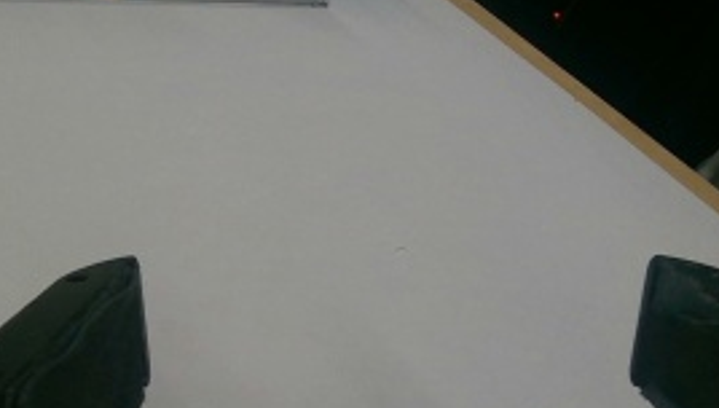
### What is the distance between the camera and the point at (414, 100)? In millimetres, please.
338 mm.

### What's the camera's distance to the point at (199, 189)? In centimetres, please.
21.9 cm.

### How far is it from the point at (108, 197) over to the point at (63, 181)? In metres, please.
0.016 m.

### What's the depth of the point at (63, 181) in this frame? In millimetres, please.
197 mm.

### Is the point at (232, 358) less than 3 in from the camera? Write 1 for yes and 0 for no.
0

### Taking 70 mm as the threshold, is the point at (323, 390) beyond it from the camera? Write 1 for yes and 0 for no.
1

